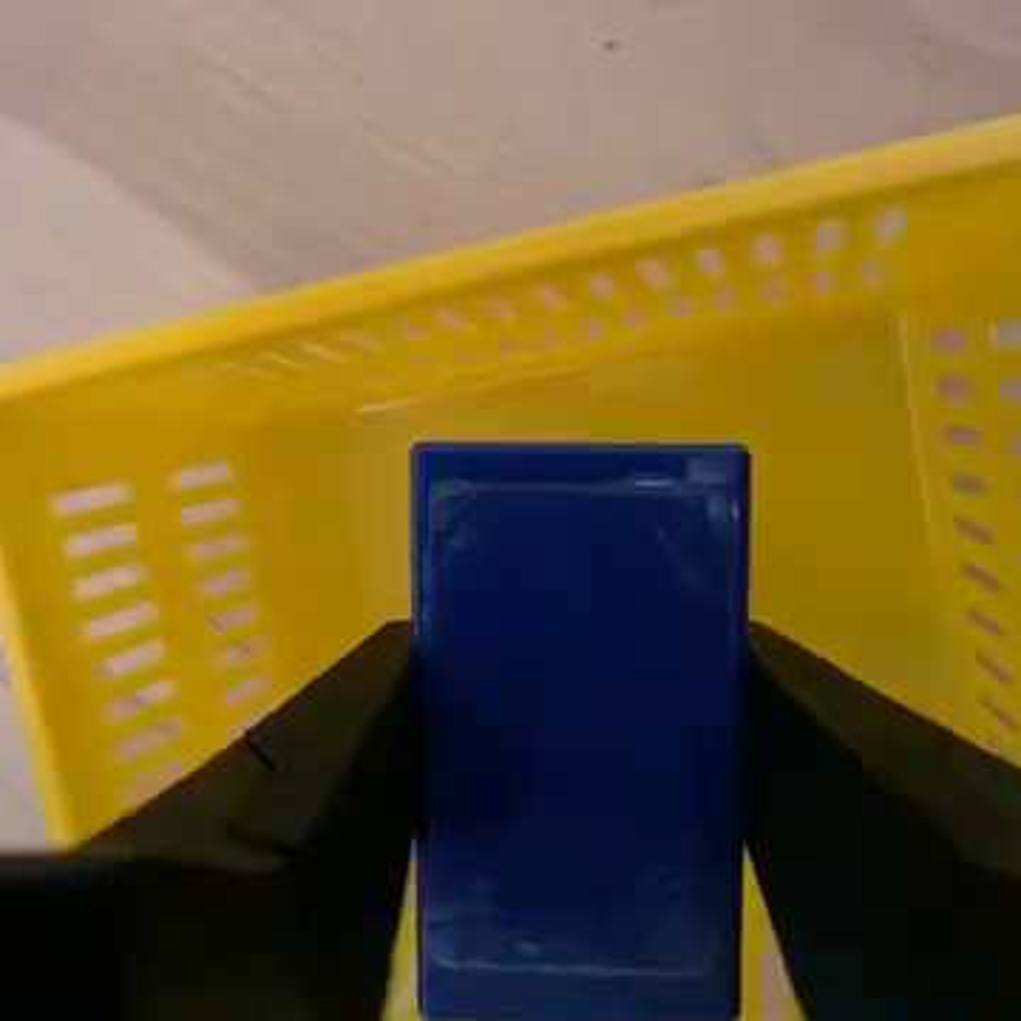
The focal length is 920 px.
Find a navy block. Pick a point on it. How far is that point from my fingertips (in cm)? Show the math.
Where the fingertips would meet: at (584, 659), depth ≈ 10.9 cm
Navy block: at (579, 707), depth ≈ 8.8 cm
Ahead = object depth - fingertip depth = 8.8 - 10.9 = -2.1 cm
Right of the fingertips ≈ -0.2 cm
Down from the fingertips ≈ 0.1 cm
Straight-line distance = √(ahead² + right² + down²) = √((-2.1)² + (-0.2)² + 0.1²) = 2.1 cm
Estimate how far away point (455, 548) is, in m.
0.089
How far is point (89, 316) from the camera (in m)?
0.194
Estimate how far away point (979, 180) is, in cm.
9.2
